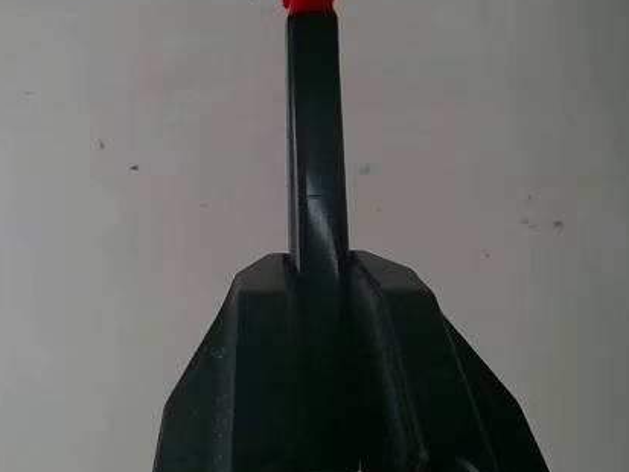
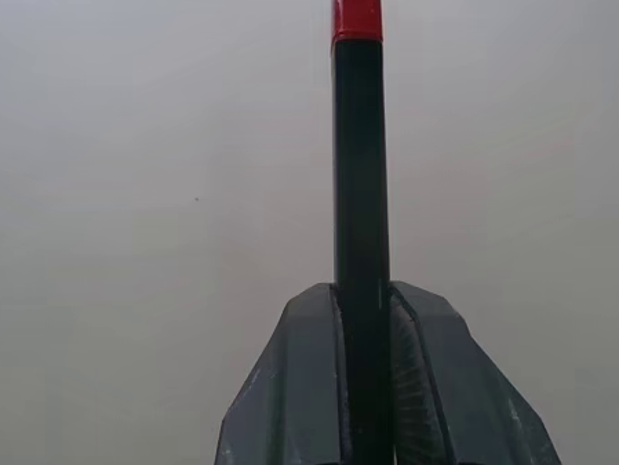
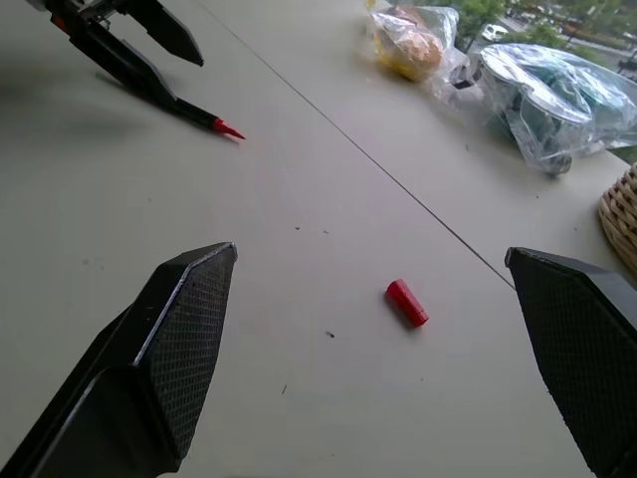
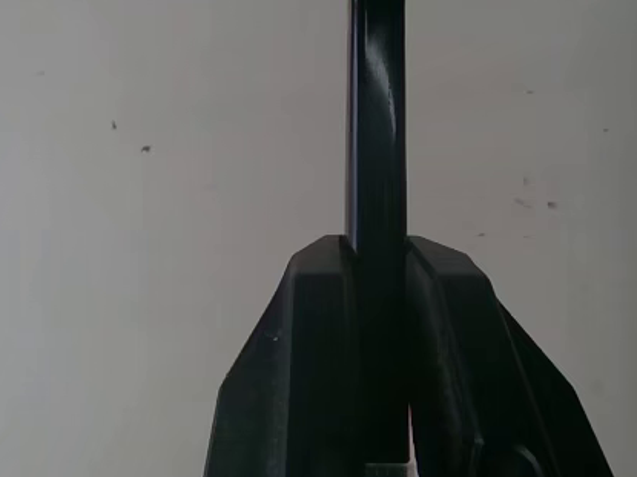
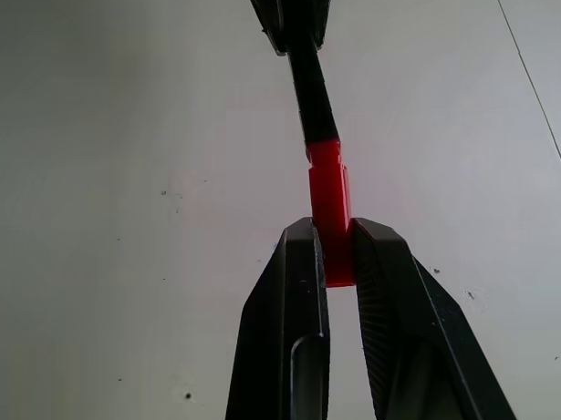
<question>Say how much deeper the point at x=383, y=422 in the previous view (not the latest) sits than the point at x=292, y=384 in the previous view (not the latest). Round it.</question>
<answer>2 centimeters</answer>
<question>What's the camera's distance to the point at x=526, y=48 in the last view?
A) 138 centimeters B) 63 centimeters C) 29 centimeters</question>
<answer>C</answer>
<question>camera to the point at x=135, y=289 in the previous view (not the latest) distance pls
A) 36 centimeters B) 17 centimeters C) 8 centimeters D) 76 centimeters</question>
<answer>B</answer>
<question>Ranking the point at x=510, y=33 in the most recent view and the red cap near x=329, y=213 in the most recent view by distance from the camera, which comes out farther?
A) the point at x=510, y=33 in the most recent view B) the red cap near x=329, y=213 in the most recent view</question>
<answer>A</answer>
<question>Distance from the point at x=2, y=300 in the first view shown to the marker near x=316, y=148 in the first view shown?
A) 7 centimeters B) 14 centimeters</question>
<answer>B</answer>
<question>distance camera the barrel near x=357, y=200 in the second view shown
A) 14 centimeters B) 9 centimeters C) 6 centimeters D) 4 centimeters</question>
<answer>B</answer>
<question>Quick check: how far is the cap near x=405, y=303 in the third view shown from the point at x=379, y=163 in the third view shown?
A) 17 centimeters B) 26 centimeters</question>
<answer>A</answer>
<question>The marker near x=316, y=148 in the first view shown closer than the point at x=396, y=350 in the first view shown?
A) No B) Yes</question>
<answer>A</answer>
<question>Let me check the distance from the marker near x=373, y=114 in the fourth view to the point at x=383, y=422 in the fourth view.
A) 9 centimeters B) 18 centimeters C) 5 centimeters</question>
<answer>C</answer>
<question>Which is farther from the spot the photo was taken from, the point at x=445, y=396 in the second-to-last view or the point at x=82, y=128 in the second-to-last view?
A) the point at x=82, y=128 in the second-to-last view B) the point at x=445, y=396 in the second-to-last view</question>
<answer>A</answer>
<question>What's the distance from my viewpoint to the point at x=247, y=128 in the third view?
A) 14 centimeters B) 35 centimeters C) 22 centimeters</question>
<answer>B</answer>
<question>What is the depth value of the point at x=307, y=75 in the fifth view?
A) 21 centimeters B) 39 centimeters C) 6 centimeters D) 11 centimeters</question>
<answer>D</answer>
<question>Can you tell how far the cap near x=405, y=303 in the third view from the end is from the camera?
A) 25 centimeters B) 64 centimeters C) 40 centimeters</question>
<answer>A</answer>
